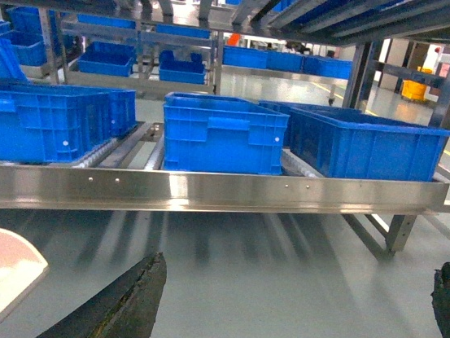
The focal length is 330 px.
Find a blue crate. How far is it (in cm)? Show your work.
Location: (216, 133)
Edge pixels: (166, 131), (282, 137)
Apparent size = sqrt((282 - 166)^2 + (137 - 131)^2) = 116 px
Physical size ≈ 28.8 cm
Depth = focal length * physical size / apparent size = 330 * 28.8 / 116 = 81.9 cm
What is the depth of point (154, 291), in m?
0.094
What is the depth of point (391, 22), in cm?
112.8
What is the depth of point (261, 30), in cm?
149.2
